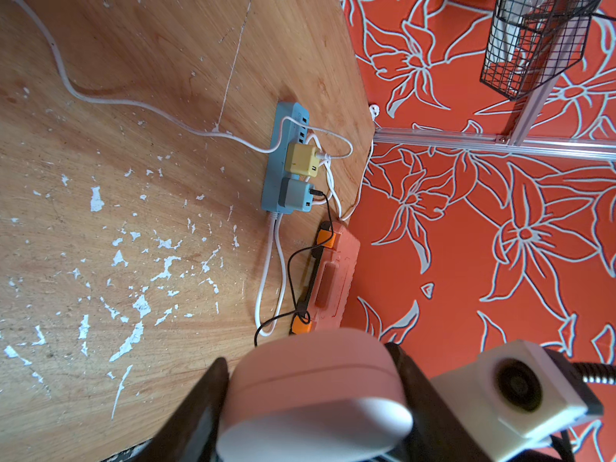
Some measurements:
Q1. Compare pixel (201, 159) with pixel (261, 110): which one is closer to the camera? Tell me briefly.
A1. Pixel (201, 159) is closest.

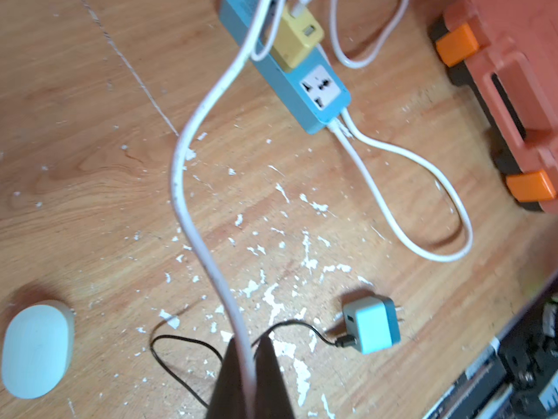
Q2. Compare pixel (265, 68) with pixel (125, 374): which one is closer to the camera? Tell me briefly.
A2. Pixel (125, 374) is closest.

